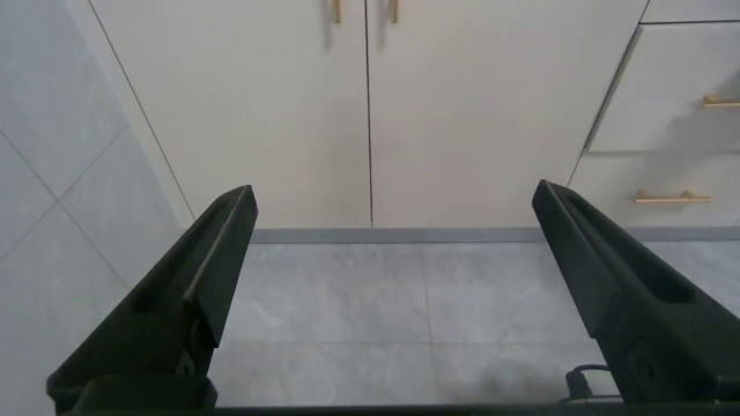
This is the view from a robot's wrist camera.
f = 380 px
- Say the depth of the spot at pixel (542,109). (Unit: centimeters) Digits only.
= 66
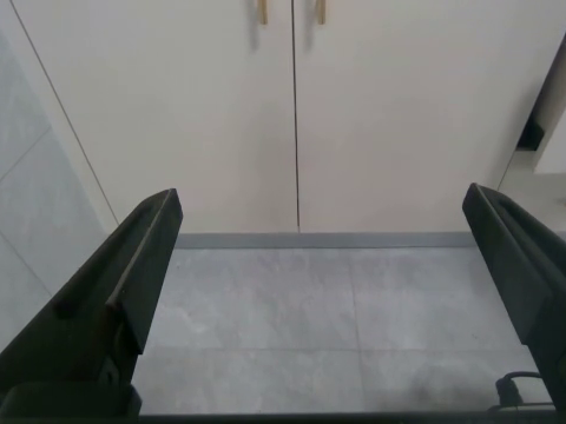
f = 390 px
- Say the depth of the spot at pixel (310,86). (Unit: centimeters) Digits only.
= 63
